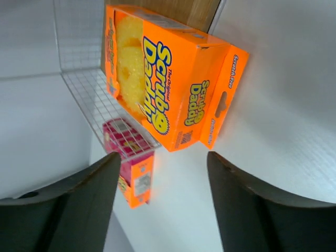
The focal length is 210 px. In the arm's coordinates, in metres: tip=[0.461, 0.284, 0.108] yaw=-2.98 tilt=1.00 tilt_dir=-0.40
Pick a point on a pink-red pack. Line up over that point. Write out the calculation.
Pink-red pack: at (132, 163)
Where the gripper would land: (235, 128)
Offset right in the picture: about -0.139 m
Offset up in the picture: about -0.096 m
Picture right, in the arm's axes = (cos(yaw), sin(yaw)) = (cos(-2.98), sin(-2.98)) = (-0.987, -0.161)
Picture up, in the arm's axes = (-sin(yaw), cos(yaw)) = (0.161, -0.987)
Move = offset right * picture right + offset up * picture up = -0.139 * (-0.987, -0.161) + (-0.096) * (0.161, -0.987) = (0.122, 0.117) m
Target = tip + move = (0.461, 0.284) + (0.122, 0.117) = (0.583, 0.401) m
Distance to move = sqrt(0.122^2 + 0.117^2) = 0.169 m
Lined up before the move (within 0.02 m)? 0.169 >= 0.02, so no
